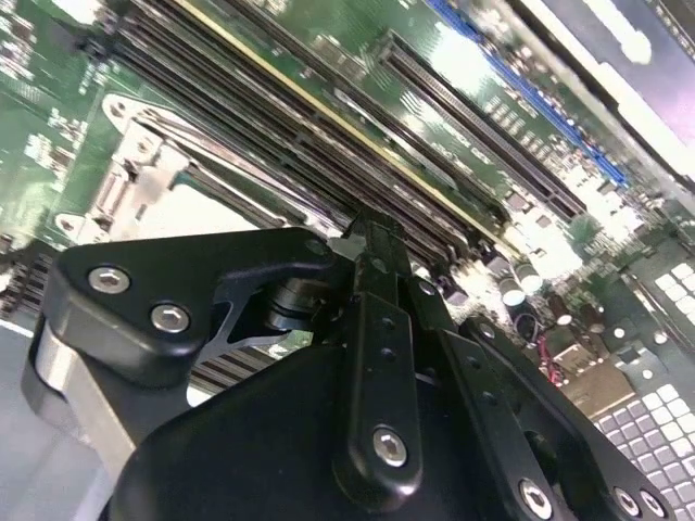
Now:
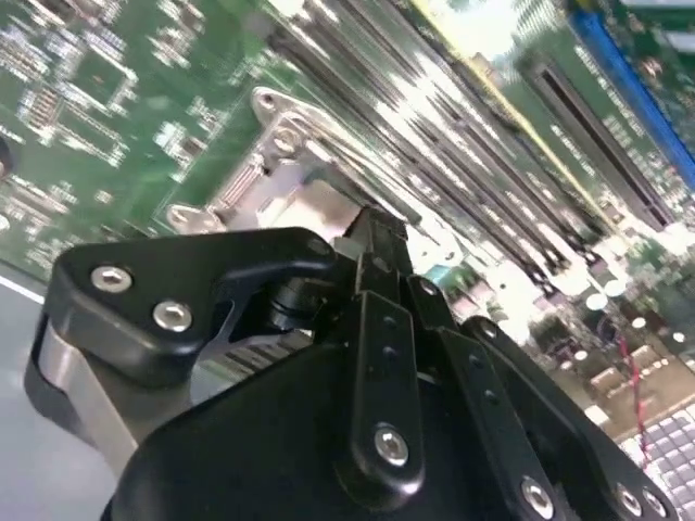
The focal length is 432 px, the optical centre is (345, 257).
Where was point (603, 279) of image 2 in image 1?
[522, 273]
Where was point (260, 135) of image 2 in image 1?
[120, 142]
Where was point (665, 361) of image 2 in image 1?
[600, 360]
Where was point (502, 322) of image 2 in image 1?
hidden
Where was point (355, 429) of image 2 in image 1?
on the gripper
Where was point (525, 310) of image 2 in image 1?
hidden
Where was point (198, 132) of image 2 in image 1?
[63, 143]
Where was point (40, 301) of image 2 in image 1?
out of view
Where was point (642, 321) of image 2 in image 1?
[567, 318]
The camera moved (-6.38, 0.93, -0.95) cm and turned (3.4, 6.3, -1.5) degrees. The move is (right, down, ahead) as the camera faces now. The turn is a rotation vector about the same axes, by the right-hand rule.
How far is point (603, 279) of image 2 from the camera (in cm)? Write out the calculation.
Match in image 1: (522, 273)
Lens distortion: small
Without the rotation = (522, 273) rotated by (-3.4, -6.3, 1.5) degrees = (469, 302)
Parallax in x = 469 − 603 = -134 px
Pixels from centre = 469 − 345 = 124 px
Depth = (focal length × move right − pixels from centre × move ahead) / parallax = (432 × (-6.38) − 124 × (-0.95)) / (-134) = (-2756.16 − (-117.8)) / (-134) = -2638.36 / (-134) = 19.7 cm
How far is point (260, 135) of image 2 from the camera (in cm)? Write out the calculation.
Match in image 1: (120, 142)
Lens distortion: small
Without the rotation = (120, 142) rotated by (-3.4, -6.3, 1.5) degrees = (63, 156)
Parallax in x = 63 − 260 = -197 px
Pixels from centre = 63 − 345 = -282 px
Depth = (focal length × move right − pixels from centre × move ahead) / parallax = (432 × (-6.38) − (-282) × (-0.95)) / (-197) = (-2756.16 − 267.9) / (-197) = -3024.06 / (-197) = 15.4 cm
